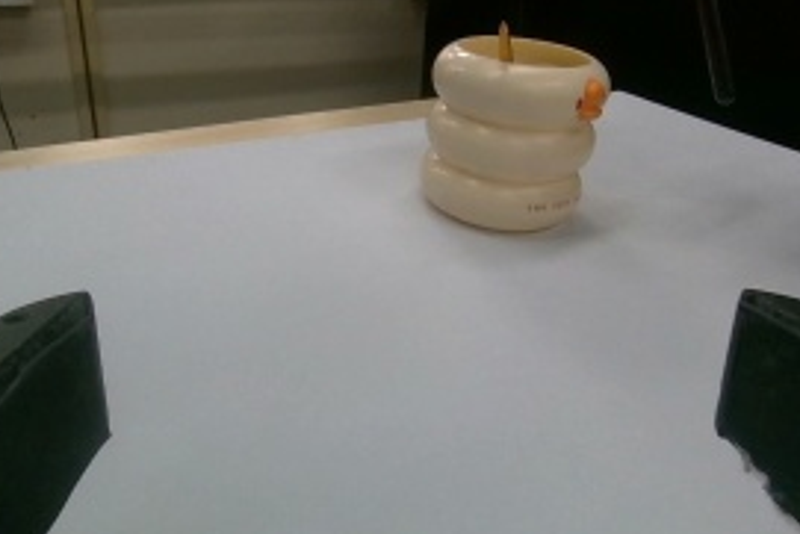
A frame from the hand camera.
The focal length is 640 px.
1. Hey, how wide's the cream holder, in cm? No need to be exact. Leave out the unit.
10
